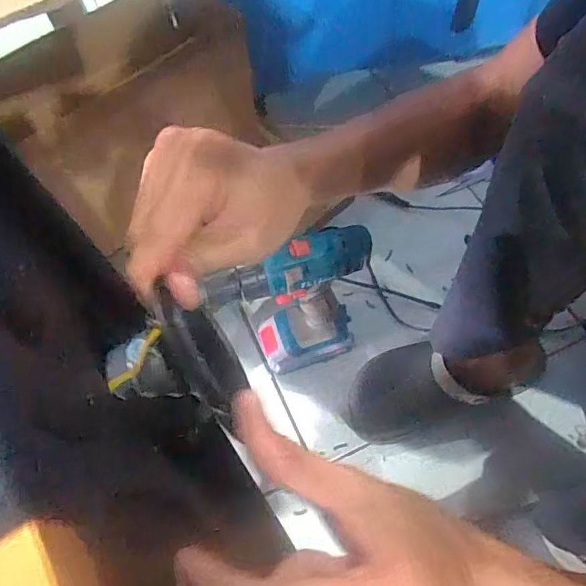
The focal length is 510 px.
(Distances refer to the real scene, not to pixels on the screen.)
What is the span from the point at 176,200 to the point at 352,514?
150 mm

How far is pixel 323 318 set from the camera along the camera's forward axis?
0.622 meters

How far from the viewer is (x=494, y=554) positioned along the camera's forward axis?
224 millimetres

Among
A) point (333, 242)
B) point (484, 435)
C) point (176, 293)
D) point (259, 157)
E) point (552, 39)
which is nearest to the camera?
point (176, 293)

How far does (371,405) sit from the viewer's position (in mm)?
621

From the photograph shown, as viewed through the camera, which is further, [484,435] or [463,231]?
[463,231]

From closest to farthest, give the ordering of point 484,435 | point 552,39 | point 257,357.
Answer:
point 552,39 → point 484,435 → point 257,357

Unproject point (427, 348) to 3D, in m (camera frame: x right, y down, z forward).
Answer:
(0.170, 0.071, 0.645)

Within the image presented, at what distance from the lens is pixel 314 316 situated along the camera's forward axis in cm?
61.7

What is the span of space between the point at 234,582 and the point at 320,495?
0.042m

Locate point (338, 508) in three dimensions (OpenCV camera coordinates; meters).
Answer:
(0.017, 0.079, 0.186)

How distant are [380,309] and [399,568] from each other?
20.91 inches

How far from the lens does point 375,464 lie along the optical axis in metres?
0.599

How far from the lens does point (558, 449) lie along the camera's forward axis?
0.585m

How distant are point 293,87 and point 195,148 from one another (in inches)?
22.92

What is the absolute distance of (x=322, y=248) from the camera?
499mm

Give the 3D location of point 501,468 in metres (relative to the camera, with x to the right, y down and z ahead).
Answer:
(0.238, 0.201, 0.582)

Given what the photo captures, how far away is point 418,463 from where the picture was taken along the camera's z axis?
0.593 meters

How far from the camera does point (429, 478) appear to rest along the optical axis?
0.588m

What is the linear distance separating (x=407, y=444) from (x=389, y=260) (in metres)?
0.255

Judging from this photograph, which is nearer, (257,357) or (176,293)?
(176,293)

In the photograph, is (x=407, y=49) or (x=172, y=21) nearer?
(x=172, y=21)

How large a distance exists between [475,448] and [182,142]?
509 millimetres
